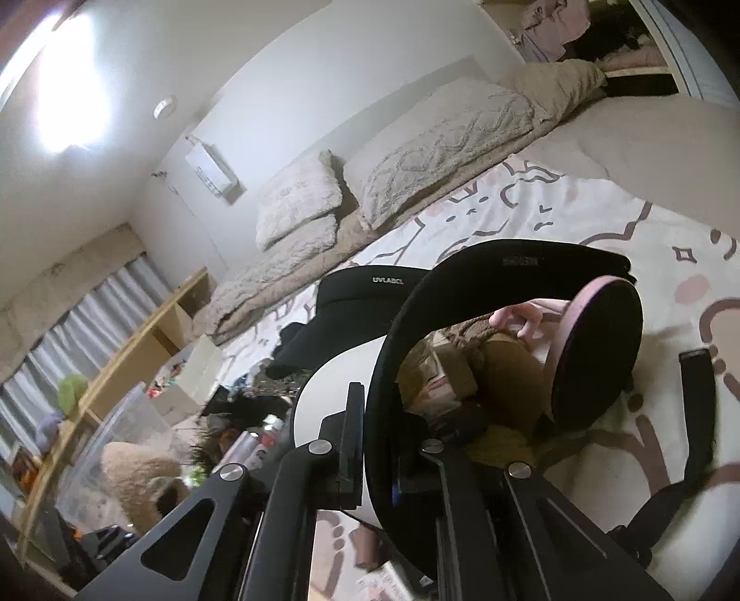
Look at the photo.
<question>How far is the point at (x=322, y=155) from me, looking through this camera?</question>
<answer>Looks like 103.6 cm.</answer>
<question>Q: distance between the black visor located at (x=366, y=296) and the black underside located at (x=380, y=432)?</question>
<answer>Around 24.7 cm.</answer>
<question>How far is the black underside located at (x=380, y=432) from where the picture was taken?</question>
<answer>About 8.6 cm from the camera.</answer>
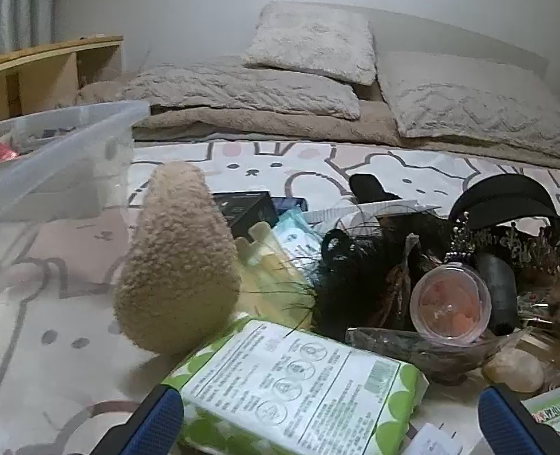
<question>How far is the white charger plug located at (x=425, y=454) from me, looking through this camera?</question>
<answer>Looks like 18.1 cm.</answer>
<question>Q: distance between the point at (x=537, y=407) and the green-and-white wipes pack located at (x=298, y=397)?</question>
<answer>Around 15.8 cm.</answer>
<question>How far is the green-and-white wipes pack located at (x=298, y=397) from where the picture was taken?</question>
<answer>About 19.2 cm from the camera.</answer>
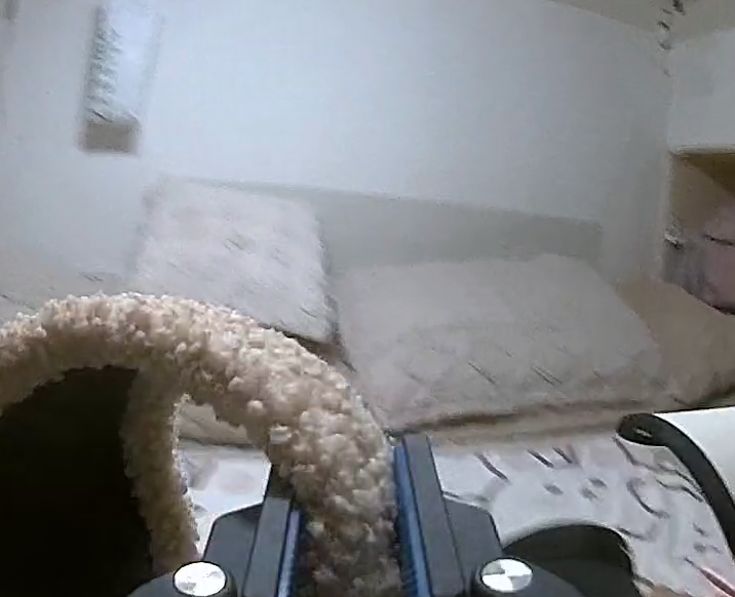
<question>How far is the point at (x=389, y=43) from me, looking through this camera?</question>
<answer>Looks like 141.1 cm.</answer>
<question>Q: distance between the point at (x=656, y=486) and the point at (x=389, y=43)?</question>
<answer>Around 111.4 cm.</answer>
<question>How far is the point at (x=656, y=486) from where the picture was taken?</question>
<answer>About 89.4 cm from the camera.</answer>
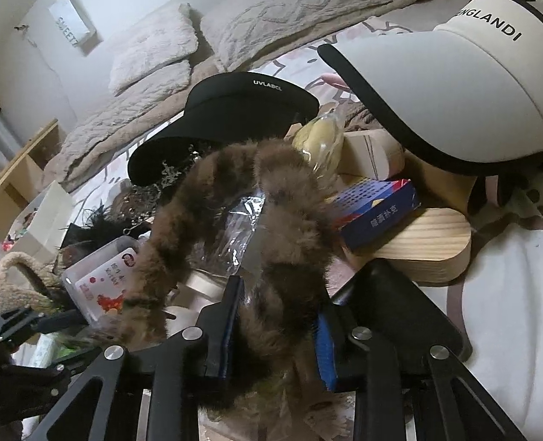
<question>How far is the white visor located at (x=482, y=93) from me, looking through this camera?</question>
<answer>Looks like 9.5 cm.</answer>
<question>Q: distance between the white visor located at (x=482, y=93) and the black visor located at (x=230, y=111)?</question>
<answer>Around 21.2 cm.</answer>
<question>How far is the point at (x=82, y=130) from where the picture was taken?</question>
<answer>About 77.4 cm from the camera.</answer>
